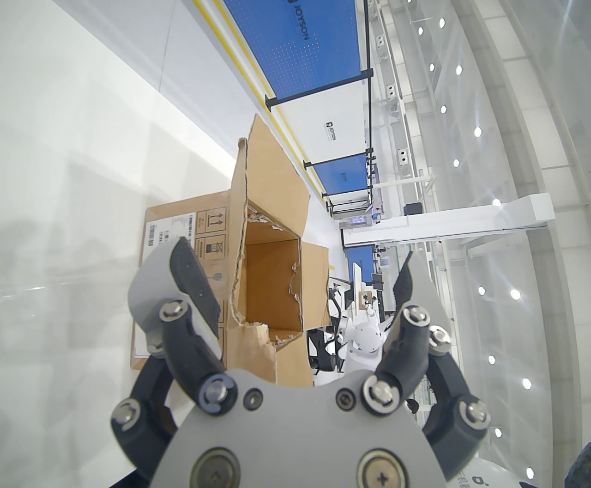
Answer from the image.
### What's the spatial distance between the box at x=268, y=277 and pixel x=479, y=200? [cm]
They're about 644.6 centimeters apart.

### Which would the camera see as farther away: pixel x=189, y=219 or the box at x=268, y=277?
It's the box at x=268, y=277.

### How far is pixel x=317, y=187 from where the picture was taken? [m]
About 4.573 meters from the camera.

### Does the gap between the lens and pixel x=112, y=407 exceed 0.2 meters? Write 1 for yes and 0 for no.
1

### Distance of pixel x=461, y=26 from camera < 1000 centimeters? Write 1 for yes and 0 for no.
1

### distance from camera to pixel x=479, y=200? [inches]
The camera is 203.1 inches from pixel x=479, y=200.

